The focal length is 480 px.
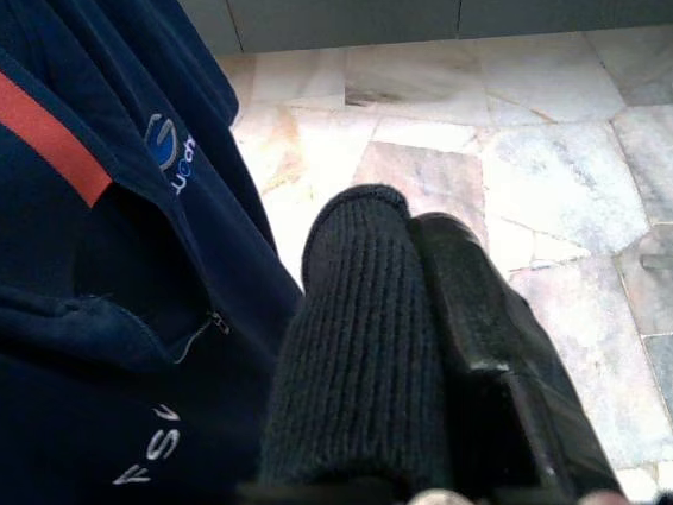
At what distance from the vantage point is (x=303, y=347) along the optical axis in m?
0.06

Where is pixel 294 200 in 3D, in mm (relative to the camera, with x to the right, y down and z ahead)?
(-90, -111, 1020)

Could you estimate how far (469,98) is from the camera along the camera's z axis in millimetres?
1105

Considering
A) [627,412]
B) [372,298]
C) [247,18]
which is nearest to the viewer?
[372,298]

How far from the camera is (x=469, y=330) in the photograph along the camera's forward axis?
62 millimetres

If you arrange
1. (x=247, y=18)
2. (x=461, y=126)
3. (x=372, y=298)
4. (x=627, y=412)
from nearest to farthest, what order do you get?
(x=372, y=298)
(x=627, y=412)
(x=247, y=18)
(x=461, y=126)

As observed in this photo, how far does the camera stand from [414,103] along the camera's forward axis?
1.12 m

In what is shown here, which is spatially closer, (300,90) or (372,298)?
(372,298)

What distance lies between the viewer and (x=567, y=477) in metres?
0.06

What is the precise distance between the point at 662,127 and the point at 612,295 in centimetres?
41.1

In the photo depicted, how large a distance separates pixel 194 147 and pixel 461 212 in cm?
76.8

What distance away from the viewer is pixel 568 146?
99.3 centimetres

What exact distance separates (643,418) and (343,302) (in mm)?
824

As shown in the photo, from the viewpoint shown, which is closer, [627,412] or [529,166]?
[627,412]

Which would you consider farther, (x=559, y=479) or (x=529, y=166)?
(x=529, y=166)

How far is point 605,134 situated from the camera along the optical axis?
99.5 centimetres

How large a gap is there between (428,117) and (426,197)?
229 mm

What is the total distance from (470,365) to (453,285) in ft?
0.04

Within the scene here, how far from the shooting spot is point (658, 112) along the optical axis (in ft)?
3.29

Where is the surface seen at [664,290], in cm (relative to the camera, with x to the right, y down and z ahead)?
(55.0, 6.4, 81.2)

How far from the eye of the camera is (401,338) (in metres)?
0.06

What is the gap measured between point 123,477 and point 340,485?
0.13 m

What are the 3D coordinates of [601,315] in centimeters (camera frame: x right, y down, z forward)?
(44.1, 10.5, 80.5)
